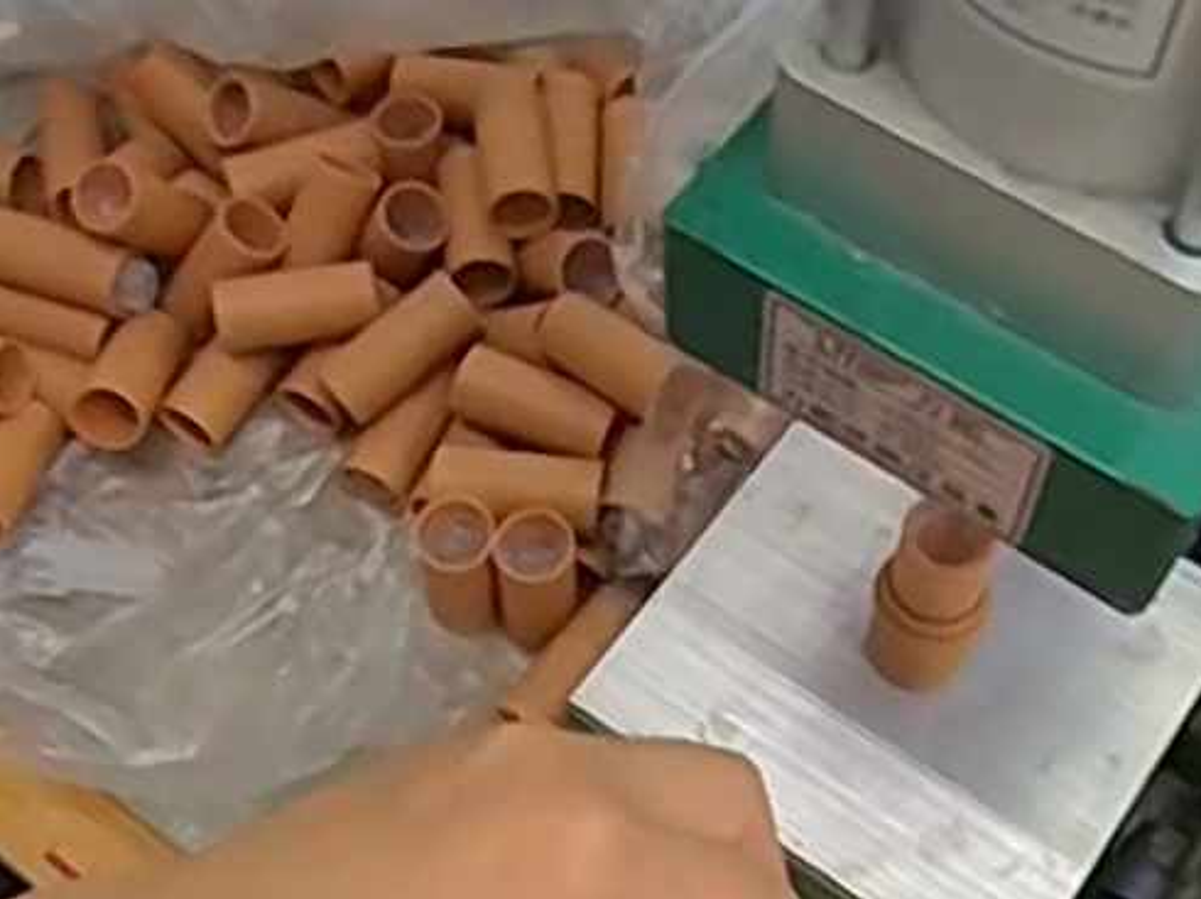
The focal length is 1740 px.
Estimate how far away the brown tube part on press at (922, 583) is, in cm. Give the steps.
Edge pixels: (971, 519), (890, 682)
Actual size ≈ 4.2 cm
Apparent size = √((971 - 890)² + (682 - 519)²) = 182 px
Distance = focal length × actual size / apparent size = 1740 × 4.2 / 182 = 40.2 cm
